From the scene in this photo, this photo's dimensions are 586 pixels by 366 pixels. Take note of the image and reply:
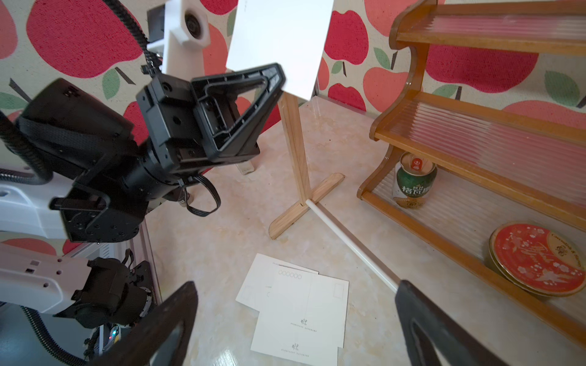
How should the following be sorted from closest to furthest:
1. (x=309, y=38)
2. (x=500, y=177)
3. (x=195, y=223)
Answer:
(x=309, y=38)
(x=500, y=177)
(x=195, y=223)

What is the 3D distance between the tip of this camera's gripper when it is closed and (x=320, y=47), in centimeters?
14.6

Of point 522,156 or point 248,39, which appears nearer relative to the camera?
point 248,39

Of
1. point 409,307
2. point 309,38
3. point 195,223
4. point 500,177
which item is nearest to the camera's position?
point 409,307

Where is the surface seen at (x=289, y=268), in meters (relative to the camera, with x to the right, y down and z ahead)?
(-0.009, 0.174, 0.417)

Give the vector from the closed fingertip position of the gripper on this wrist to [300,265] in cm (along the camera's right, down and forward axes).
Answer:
(1.2, 11.8, 32.2)

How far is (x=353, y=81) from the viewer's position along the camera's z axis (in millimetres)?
680

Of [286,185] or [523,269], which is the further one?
[286,185]

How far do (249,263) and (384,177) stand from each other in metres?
0.364

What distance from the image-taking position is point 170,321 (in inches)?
3.11

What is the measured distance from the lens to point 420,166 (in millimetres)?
350

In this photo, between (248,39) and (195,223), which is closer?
(248,39)

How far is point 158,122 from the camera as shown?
0.156 meters

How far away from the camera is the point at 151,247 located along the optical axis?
536mm

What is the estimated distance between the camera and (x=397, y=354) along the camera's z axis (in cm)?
30.2

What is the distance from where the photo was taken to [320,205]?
49.6 centimetres

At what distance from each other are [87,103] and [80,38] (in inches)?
17.49

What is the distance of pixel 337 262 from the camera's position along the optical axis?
1.323ft

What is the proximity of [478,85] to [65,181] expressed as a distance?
0.670 meters

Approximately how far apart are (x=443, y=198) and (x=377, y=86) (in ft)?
1.172

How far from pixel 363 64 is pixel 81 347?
90.0cm

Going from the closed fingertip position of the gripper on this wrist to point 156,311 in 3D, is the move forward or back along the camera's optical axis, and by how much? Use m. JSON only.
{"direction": "back", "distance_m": 0.019}

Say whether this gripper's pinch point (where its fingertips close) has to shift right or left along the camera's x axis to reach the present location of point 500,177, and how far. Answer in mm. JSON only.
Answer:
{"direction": "right", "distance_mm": 266}

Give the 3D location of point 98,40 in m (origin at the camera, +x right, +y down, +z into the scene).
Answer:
(-0.426, -0.276, 0.445)

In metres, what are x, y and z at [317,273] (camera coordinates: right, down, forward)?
(0.045, 0.175, 0.398)

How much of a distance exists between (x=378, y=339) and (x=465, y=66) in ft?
1.702

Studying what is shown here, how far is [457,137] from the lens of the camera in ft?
1.072
